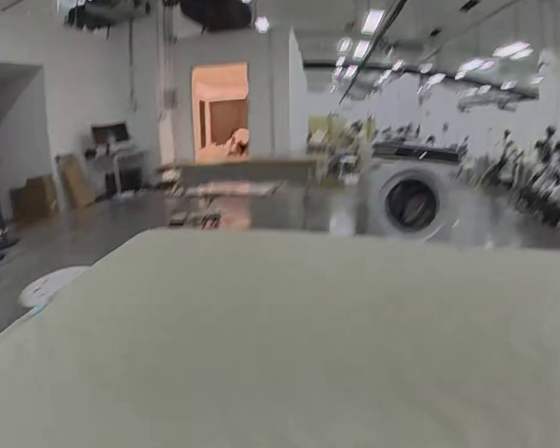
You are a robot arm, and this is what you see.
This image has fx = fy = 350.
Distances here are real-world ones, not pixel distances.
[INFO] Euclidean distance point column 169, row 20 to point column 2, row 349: 23.9 ft
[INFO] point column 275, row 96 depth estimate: 21.6 ft
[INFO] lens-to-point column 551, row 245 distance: 10.5 ft
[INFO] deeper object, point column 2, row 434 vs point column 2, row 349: point column 2, row 349
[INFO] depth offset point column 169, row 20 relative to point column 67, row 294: 17.8 ft
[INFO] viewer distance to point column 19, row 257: 9.0 ft
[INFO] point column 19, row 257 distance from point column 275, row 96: 17.4 ft
